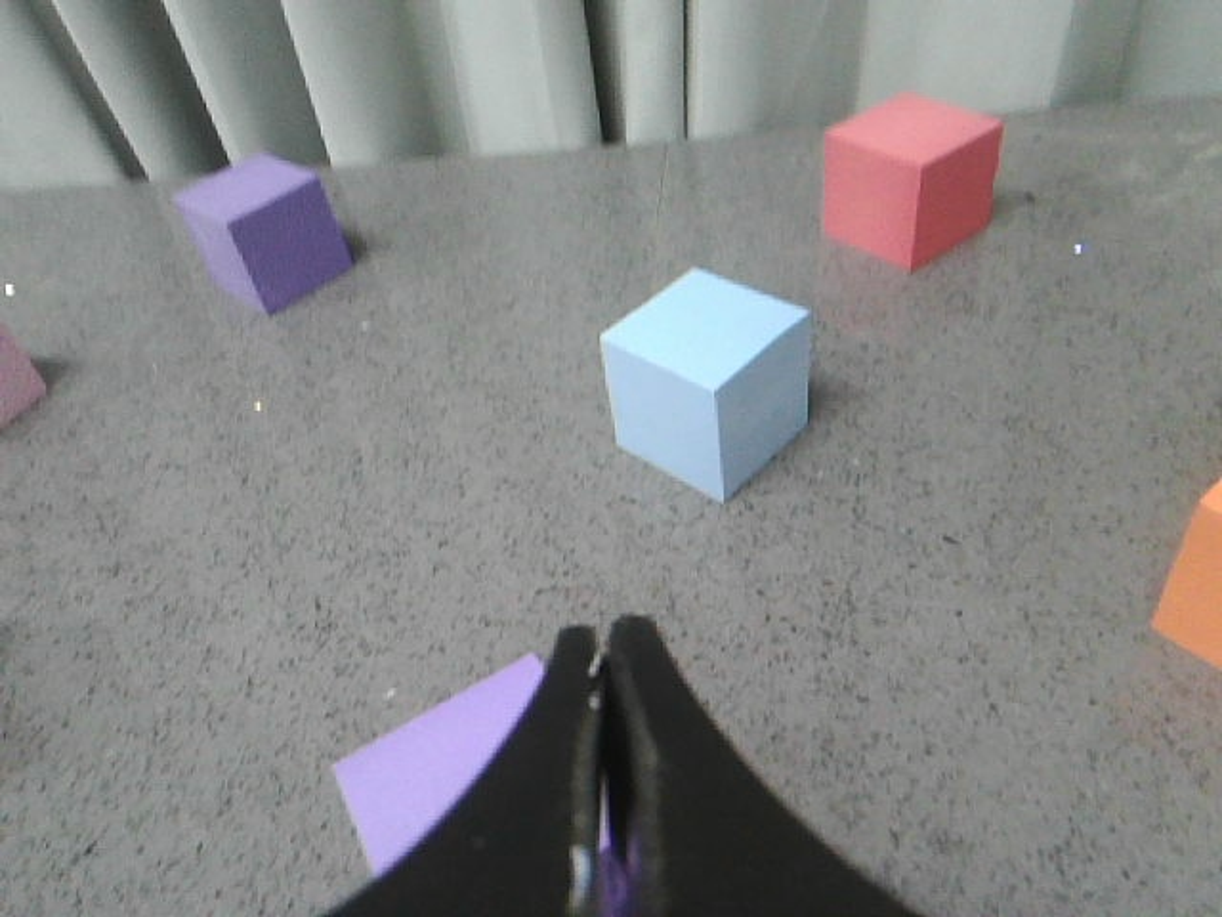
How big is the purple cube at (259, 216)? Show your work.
Real span ≈ 8.1 cm
Edges: (235, 165), (298, 296)
Apparent span = √((298 − 235)² + (296 − 165)²) = 145 px
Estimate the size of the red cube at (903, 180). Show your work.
Real span ≈ 8.5 cm
Edges: (826, 169), (992, 194)
Apparent span = √((992 − 826)² + (194 − 169)²) = 168 px
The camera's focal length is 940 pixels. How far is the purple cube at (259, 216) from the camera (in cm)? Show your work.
Distance = focal length × real span / apparent span = 940 × 8.1 / 145 = 52.5 cm
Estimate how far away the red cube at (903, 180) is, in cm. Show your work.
Distance = focal length × real span / apparent span = 940 × 8.5 / 168 = 47.6 cm
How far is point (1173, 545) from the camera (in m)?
0.339
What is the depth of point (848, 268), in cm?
49.1
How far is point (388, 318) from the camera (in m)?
0.513
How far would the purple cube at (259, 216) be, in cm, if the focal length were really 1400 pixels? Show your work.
Distance = focal length × real span / apparent span = 1400 × 8.1 / 145 = 78.2 cm
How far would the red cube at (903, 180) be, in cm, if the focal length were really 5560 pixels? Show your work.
Distance = focal length × real span / apparent span = 5560 × 8.5 / 168 = 281.3 cm
